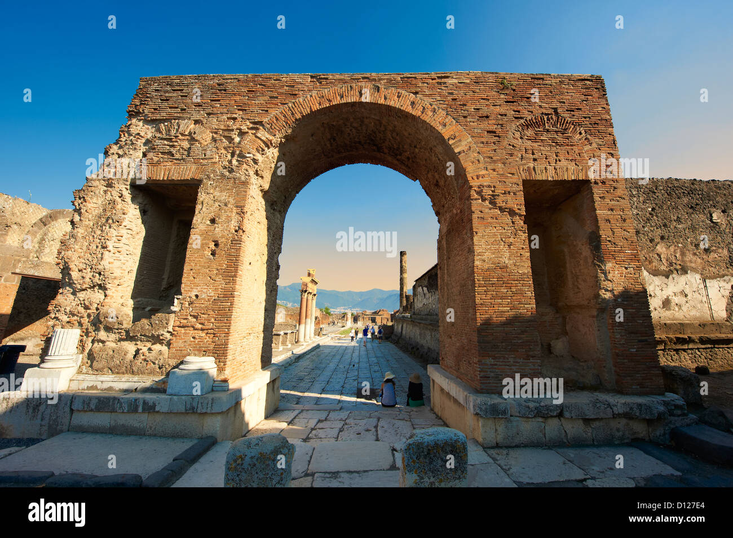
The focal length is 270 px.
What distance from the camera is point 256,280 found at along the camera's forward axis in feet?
20.4

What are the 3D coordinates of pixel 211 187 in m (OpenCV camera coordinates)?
(-3.24, -1.71, 5.70)

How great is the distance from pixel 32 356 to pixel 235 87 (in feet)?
49.8

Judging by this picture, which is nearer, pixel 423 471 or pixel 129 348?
pixel 423 471

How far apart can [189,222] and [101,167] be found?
1935mm

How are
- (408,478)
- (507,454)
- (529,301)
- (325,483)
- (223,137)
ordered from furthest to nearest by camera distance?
(223,137) > (529,301) > (507,454) > (325,483) > (408,478)

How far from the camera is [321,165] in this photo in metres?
7.73

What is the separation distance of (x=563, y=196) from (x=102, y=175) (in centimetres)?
1035

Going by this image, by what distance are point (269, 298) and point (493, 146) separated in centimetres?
636

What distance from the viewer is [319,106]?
611 cm

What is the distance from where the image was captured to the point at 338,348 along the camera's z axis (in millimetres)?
21812

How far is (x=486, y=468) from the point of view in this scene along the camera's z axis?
12.2ft

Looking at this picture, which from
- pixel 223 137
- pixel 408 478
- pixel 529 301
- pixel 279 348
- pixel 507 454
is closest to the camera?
pixel 408 478

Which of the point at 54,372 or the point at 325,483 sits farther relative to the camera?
the point at 54,372

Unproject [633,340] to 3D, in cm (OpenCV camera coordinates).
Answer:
(501, 134, 511)

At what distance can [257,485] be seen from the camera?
226 centimetres

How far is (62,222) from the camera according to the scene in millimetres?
13008

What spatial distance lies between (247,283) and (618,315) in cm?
737

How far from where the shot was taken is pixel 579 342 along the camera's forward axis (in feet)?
19.6

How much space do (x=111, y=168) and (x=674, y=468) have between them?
36.5 ft

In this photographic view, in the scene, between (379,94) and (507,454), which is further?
(379,94)

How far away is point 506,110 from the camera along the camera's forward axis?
6.10 m

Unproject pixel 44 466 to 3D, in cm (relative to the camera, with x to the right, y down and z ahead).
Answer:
(-406, 249, 343)
